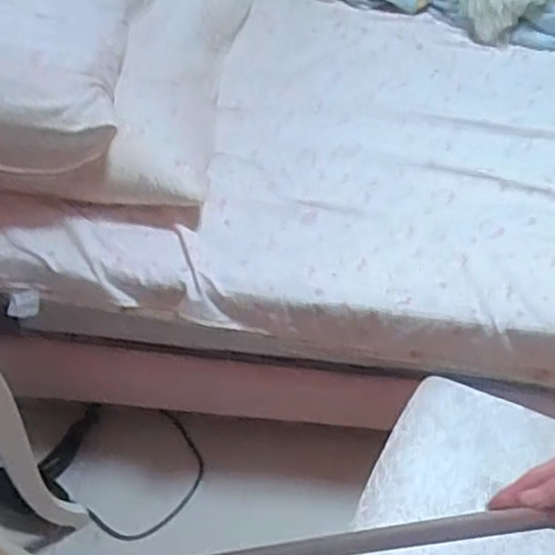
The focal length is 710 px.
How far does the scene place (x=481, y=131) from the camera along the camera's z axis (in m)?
1.372

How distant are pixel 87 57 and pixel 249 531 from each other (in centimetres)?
84.7

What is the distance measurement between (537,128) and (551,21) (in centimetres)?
26.3

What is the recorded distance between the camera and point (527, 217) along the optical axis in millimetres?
1204

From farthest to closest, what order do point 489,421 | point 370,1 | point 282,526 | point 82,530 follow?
point 370,1, point 82,530, point 282,526, point 489,421

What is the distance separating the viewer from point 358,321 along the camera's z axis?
1124 mm

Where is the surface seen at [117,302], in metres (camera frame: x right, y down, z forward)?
(-0.256, 0.047, 1.212)

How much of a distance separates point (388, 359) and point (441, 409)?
197 millimetres

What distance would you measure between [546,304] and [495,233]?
0.153 meters

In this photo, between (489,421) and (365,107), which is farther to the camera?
(365,107)

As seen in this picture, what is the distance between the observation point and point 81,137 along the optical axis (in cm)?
114.9

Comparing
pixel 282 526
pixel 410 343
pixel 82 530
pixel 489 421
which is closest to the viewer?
pixel 489 421

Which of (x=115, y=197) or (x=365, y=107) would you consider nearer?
(x=115, y=197)

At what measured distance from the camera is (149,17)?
4.562ft

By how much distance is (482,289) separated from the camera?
3.641ft

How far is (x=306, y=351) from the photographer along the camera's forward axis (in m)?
1.232

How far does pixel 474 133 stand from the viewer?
1.364 metres

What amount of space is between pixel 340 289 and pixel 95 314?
16.67 inches

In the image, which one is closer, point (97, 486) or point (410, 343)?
point (410, 343)

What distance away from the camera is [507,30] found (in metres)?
1.478

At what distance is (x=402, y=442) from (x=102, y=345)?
62.9 centimetres

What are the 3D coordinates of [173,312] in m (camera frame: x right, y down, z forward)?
(-0.164, 0.061, 1.192)

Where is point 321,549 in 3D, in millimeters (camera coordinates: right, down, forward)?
(37, 232, 585)
